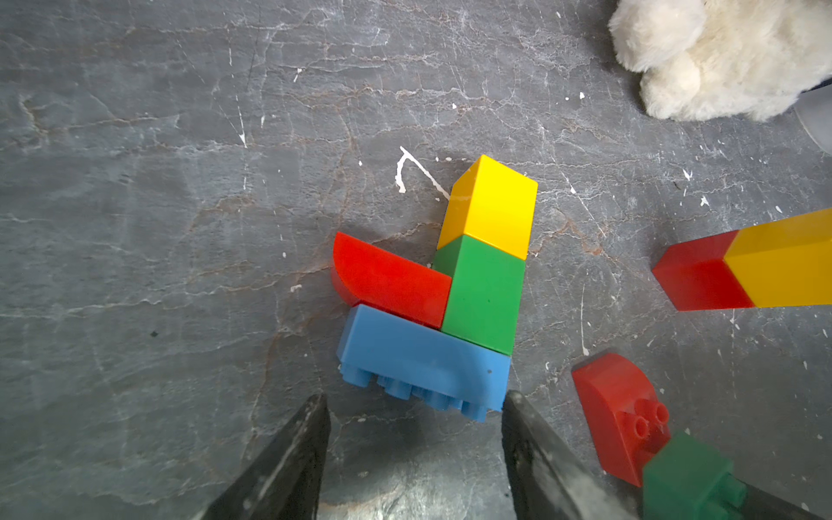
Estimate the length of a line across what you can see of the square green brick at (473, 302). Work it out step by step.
True size ≈ 3.8 cm
Opposite edges: (467, 340), (483, 243)
Size in the image = √((483 - 467)² + (340 - 243)²) = 98 px
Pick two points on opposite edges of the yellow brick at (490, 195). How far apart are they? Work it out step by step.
True size ≈ 3.7 cm
Opposite edges: (483, 241), (496, 161)
Size in the image = √((496 - 483)² + (241 - 161)²) = 81 px
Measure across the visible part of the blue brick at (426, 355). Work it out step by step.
True size ≈ 2.7 cm
Opposite edges: (414, 395), (435, 330)
Size in the image = √((435 - 414)² + (395 - 330)²) = 68 px
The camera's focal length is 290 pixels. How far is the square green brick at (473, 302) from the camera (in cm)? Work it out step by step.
Distance = focal length × true size / size in the image = 290 × 3.8 / 98 = 11.2 cm
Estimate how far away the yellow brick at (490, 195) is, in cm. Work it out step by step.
Distance = focal length × true size / size in the image = 290 × 3.7 / 81 = 13.2 cm
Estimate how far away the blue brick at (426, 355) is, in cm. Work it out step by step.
Distance = focal length × true size / size in the image = 290 × 2.7 / 68 = 11.5 cm
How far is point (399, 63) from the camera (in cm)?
17.0
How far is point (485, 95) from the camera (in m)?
0.19
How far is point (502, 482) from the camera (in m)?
0.14
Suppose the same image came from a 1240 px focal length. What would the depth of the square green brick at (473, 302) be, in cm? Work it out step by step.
Distance = focal length × true size / size in the image = 1240 × 3.8 / 98 = 48.1 cm
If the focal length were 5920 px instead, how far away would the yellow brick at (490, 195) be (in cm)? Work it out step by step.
Distance = focal length × true size / size in the image = 5920 × 3.7 / 81 = 270.4 cm
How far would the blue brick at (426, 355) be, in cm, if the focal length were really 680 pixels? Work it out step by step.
Distance = focal length × true size / size in the image = 680 × 2.7 / 68 = 27.0 cm
